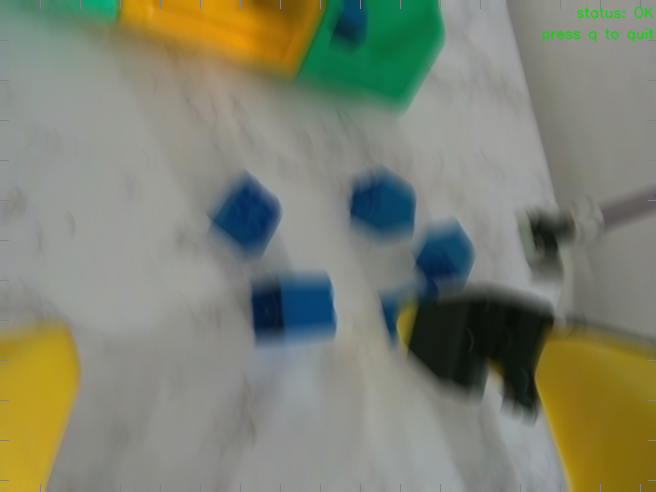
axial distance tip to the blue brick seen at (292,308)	0.130 metres
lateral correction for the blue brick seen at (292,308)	Left 0.009 metres
